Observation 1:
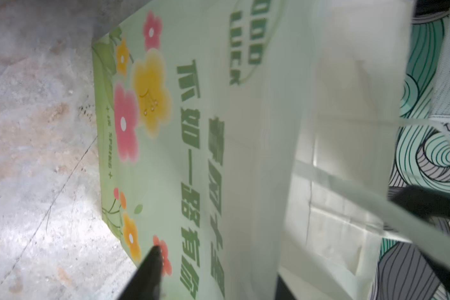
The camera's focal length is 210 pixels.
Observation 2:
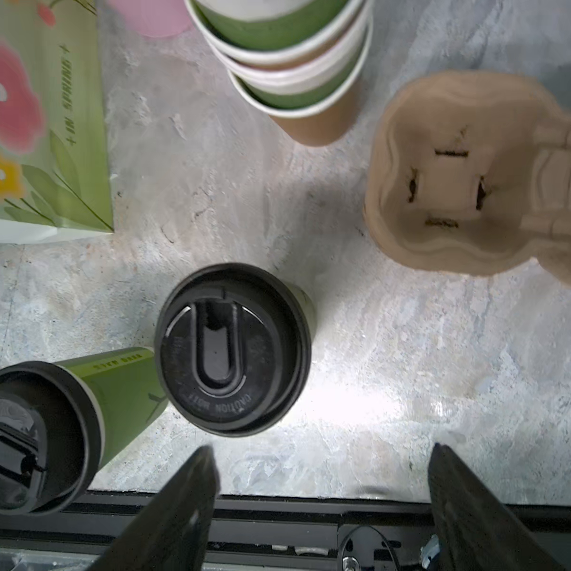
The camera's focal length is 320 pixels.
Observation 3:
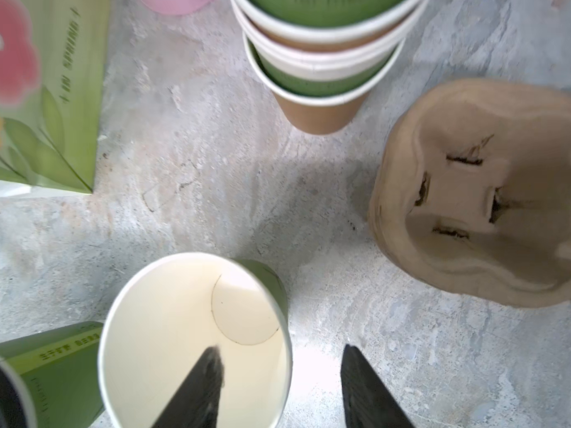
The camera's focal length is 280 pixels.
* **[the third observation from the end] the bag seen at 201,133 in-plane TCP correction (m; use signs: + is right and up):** (-0.001, +0.038)
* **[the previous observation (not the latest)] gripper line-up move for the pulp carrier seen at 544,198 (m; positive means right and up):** (+0.125, +0.046)
